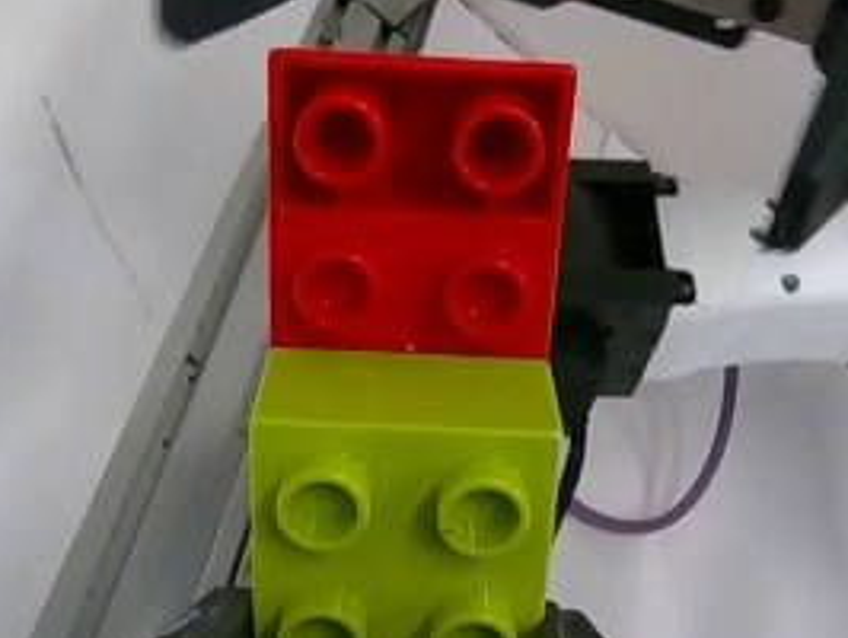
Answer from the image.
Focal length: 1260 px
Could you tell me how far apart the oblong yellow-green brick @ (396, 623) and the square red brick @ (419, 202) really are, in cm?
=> 4.6
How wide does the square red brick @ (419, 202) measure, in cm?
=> 3.2
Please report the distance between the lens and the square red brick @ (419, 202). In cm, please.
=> 13.6
